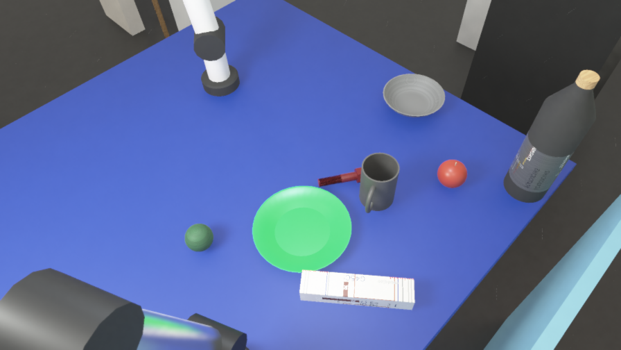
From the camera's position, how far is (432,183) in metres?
0.99

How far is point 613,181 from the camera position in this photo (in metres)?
1.98

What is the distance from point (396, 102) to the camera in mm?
1144

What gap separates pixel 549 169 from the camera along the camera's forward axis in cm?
86.1

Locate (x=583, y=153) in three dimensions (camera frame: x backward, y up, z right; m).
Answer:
(-2.080, 0.102, 1.271)

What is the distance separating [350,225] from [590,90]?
0.48 metres

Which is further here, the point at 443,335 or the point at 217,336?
the point at 443,335

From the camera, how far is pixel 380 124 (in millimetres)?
1105

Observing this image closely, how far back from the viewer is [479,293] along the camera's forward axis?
169.7 centimetres

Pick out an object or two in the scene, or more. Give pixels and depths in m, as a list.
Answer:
- box (357, 289): 0.813 m
- bottle (552, 139): 0.803 m
- plate (301, 228): 0.932 m
- bolt (341, 178): 0.982 m

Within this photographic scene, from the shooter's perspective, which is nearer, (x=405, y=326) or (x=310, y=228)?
(x=405, y=326)

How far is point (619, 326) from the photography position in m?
1.60

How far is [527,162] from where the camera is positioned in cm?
87.7

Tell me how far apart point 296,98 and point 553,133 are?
0.61 metres

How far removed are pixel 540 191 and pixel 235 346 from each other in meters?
0.69

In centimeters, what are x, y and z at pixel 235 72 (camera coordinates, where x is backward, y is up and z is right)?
(-119.0, 27.3, -19.9)

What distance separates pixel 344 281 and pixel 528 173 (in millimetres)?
428

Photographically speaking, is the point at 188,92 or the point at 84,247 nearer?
the point at 84,247
